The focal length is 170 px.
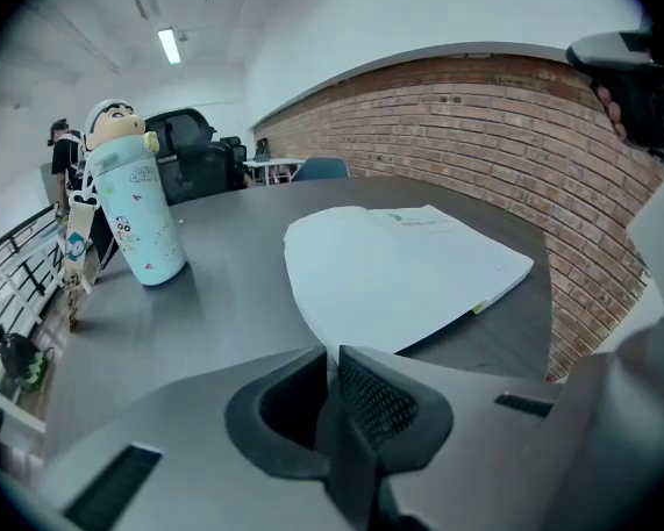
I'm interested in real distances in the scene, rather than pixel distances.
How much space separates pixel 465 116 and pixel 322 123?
4.257 ft

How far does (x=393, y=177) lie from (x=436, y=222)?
73.2cm

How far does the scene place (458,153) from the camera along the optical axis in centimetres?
65.8

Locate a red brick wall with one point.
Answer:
(487, 119)

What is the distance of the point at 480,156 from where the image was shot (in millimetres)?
578

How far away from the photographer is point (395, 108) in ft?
2.666

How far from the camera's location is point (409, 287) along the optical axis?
0.554ft

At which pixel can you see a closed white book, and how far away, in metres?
[401, 275], 0.181 metres

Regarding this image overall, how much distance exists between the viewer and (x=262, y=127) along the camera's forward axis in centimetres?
288.0

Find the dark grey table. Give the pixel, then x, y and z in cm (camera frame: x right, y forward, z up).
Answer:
(207, 314), at (-12.1, 15.0, -4.8)

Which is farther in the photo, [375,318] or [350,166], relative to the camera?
[350,166]

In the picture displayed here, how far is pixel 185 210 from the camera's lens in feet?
1.373

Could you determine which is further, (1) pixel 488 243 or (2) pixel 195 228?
(2) pixel 195 228

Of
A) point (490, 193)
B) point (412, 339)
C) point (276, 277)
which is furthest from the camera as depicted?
point (490, 193)

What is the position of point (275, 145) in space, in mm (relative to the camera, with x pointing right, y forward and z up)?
(-965, 2560, 2009)

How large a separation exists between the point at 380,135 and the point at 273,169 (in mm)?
1247

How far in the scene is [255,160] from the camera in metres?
1.801

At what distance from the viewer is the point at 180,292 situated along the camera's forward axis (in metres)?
0.171

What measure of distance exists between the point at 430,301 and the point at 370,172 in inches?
49.60

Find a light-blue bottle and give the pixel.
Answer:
[140, 205]

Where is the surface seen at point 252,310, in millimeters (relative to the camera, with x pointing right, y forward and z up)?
(-75, 159, -43)
